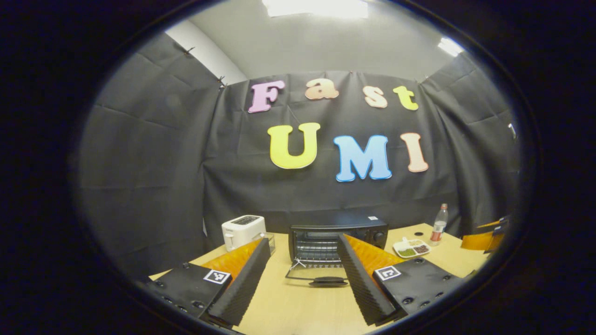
How much distance separates the camera from the surface at (320, 63) in centimeters? Answer: 179.5
The surface at (209, 188) or the surface at (254, 85): which one is nearer the camera? Answer: surface at (209, 188)
Please give distance of the surface at (191, 216) from the surface at (254, 85). (in centimeters) Answer: 133.6
